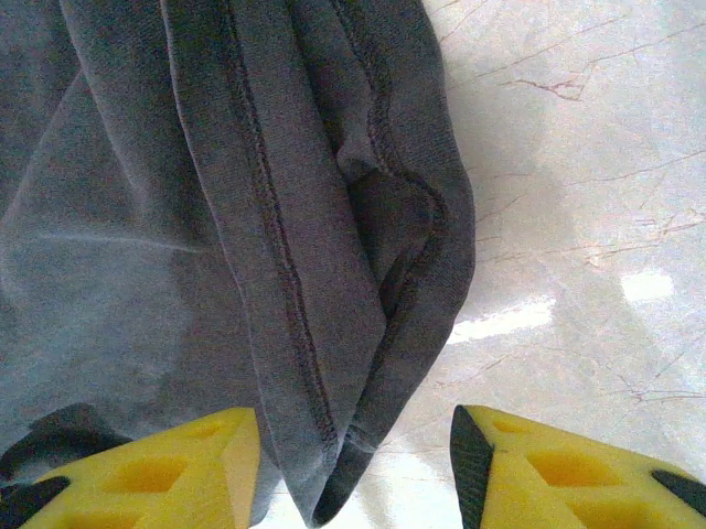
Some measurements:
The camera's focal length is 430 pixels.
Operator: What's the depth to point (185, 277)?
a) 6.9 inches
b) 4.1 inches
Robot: a
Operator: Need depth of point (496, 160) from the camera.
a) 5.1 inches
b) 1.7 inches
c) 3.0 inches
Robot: a
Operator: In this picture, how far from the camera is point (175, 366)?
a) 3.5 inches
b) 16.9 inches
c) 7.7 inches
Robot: c
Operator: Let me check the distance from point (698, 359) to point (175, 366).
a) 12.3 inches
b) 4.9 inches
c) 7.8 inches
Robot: c
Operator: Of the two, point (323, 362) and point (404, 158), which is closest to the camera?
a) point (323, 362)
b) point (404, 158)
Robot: b
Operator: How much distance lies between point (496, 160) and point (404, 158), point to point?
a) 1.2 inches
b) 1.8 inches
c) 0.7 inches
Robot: a
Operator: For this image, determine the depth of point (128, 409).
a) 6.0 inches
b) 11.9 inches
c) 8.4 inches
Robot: c
